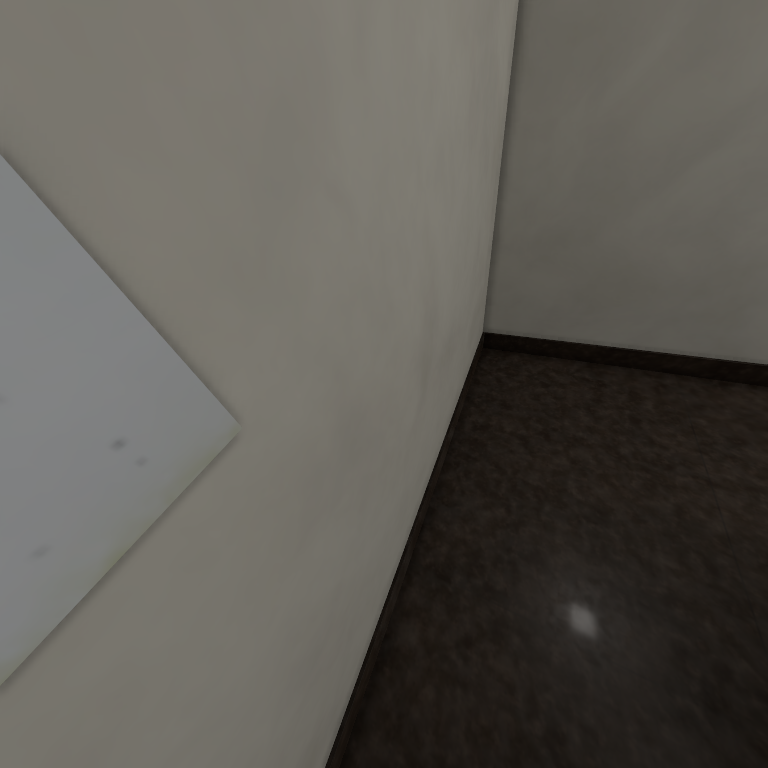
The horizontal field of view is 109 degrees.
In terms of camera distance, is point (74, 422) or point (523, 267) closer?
point (74, 422)

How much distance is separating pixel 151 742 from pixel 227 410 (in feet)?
0.80

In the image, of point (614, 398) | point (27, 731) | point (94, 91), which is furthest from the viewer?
point (614, 398)

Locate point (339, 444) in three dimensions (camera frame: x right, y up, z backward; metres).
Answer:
(-0.057, -0.078, -0.349)

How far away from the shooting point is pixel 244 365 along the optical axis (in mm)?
202

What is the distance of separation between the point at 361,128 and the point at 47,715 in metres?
0.47

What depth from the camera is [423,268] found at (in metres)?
0.49

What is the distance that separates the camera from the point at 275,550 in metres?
0.28

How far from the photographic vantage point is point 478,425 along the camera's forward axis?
1173mm

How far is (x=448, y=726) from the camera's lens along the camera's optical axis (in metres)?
0.62

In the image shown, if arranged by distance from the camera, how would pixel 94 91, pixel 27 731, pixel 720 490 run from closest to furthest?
pixel 94 91 < pixel 27 731 < pixel 720 490

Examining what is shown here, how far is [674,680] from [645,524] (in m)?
0.35

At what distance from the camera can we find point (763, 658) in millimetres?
617

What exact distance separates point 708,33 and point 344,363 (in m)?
1.21

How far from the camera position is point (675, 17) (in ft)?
2.15

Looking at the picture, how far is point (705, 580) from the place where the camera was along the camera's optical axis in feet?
2.37

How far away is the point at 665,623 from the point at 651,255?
44.33 inches

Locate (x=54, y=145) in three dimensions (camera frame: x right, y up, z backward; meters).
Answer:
(-0.130, 0.094, -0.107)

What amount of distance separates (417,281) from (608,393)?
1178mm

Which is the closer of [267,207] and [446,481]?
[267,207]

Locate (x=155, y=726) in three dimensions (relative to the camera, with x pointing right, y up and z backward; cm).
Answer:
(-16.5, -24.7, -19.6)

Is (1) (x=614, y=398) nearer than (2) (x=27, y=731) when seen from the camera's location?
No

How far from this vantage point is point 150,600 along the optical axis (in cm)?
17.5
